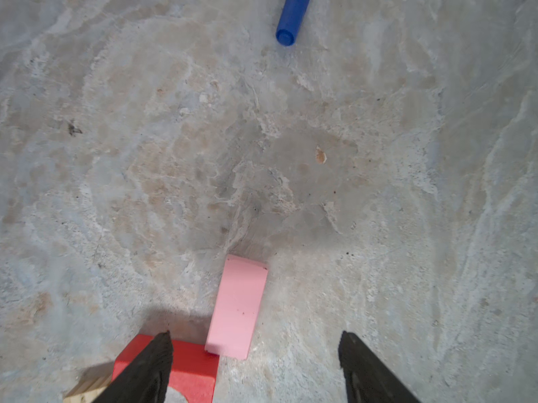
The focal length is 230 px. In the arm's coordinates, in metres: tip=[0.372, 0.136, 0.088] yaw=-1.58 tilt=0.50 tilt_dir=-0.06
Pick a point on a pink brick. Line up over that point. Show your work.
Pink brick: pixel (240, 306)
Where the gripper would land: (250, 301)
Gap right in the image ≈ -0.006 m
Gap up in the image ≈ -0.003 m
Image right, in the arm's axes = (cos(yaw), sin(yaw)) = (cos(-1.58), sin(-1.58)) = (-0.009, -1.000)
Image up, in the arm's axes = (-sin(yaw), cos(yaw)) = (1.000, -0.009)
Move = gap right × image right + gap up × image up = -0.006 × (-0.009, -1.000) + (-0.003) × (1.000, -0.009) = (-0.003, 0.006) m
Goal = tip + move = (0.372, 0.136) + (-0.003, 0.006) = (0.369, 0.142) m
Distance to move = √((-0.003)² + 0.006²) = 0.007 m
Lined up before the move (within 0.02 m)? 0.007 < 0.02, so yes
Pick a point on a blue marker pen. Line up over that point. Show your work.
Blue marker pen: pixel (290, 23)
Where the gripper would land: (250, 301)
Gap right in the image ≈ 0.027 m
Gap up in the image ≈ 0.172 m
Image right, in the arm's axes = (cos(yaw), sin(yaw)) = (cos(-1.58), sin(-1.58)) = (-0.009, -1.000)
Image up, in the arm's axes = (-sin(yaw), cos(yaw)) = (1.000, -0.009)
Move = gap right × image right + gap up × image up = 0.027 × (-0.009, -1.000) + 0.172 × (1.000, -0.009) = (0.172, -0.029) m
Goal = tip + move = (0.372, 0.136) + (0.172, -0.029) = (0.544, 0.107) m
Distance to move = √(0.172² + (-0.029)²) = 0.174 m
Lined up before the move (within 0.02 m)? 0.174 ≥ 0.02, so no
